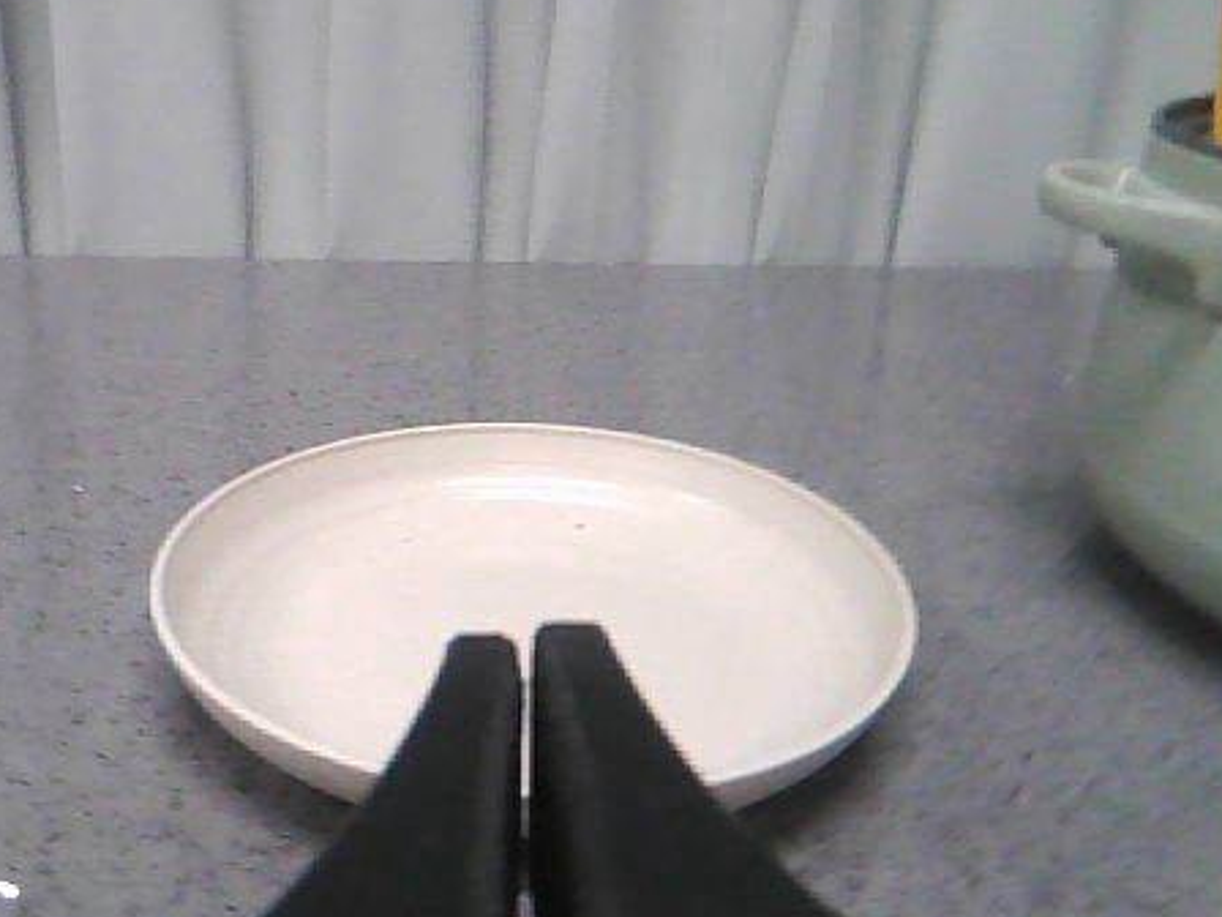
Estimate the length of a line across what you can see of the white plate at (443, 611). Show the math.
Actual span ≈ 18.7 cm
Endpoints: (150, 607), (914, 618)
Apparent span = √((914 - 150)² + (618 - 607)²) = 764 px
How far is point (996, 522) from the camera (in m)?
0.466
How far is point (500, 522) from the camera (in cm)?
42.2
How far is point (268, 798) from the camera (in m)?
0.306
